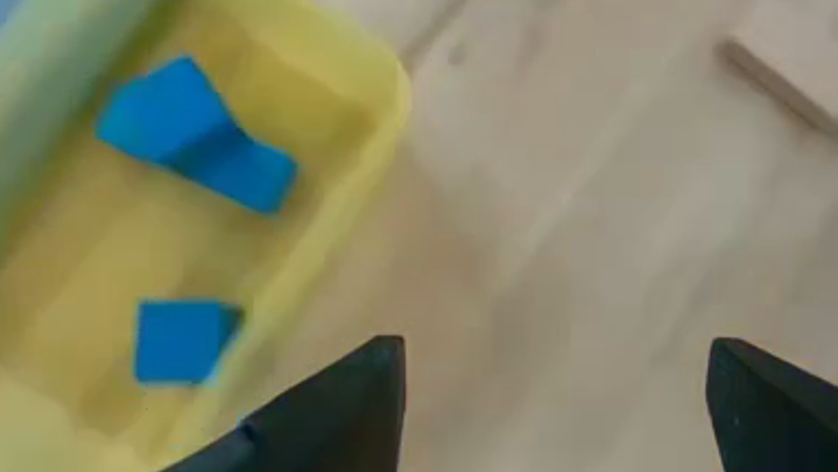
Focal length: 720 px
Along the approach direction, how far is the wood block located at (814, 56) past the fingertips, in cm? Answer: The wood block located at (814, 56) lies ahead of the gripper tips, along the gripper axis, by 22 cm.
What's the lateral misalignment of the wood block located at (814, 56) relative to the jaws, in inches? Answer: The lateral shift required before the jaws line up with the wood block located at (814, 56) is 5 in right.
